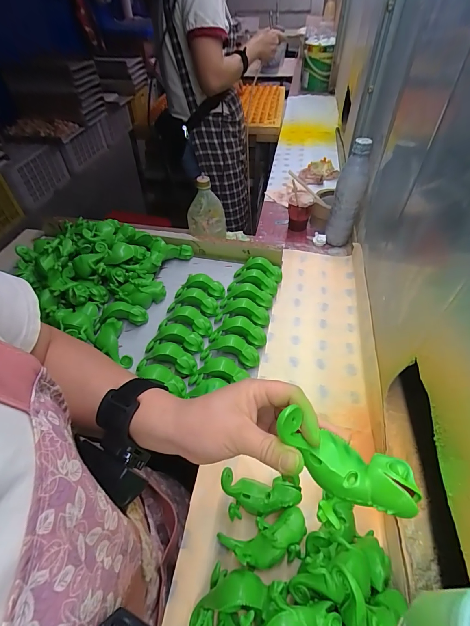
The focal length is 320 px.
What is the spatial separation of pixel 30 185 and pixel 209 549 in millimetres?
2695

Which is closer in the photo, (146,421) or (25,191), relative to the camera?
(146,421)

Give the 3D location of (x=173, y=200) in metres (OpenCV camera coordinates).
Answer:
(-0.313, -0.571, 1.613)

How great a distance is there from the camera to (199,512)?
39.2cm

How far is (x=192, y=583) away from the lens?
34.9 cm

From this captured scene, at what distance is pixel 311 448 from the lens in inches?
8.88

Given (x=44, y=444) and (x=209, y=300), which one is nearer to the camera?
(x=44, y=444)

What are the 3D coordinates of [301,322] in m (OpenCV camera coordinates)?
(0.126, 0.017, 0.600)

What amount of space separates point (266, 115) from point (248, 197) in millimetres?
333

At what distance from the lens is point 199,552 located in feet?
1.211

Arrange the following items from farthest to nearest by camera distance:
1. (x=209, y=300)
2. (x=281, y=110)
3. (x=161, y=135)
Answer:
(x=281, y=110)
(x=161, y=135)
(x=209, y=300)

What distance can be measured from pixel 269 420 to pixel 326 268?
505 mm

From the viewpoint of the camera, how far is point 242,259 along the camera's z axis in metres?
0.707

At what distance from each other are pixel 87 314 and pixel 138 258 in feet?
0.500

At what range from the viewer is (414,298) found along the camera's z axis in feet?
1.252

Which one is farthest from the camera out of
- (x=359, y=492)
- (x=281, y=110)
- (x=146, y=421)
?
(x=281, y=110)

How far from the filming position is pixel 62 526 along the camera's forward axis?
0.172m

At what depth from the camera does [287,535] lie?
34.7 cm

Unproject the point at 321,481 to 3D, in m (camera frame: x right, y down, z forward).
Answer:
(0.061, 0.119, 0.224)

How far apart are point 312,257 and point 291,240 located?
0.074 metres

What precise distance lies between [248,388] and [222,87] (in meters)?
0.932

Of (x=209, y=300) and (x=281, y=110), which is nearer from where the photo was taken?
(x=209, y=300)

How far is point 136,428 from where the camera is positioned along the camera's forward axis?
0.847ft
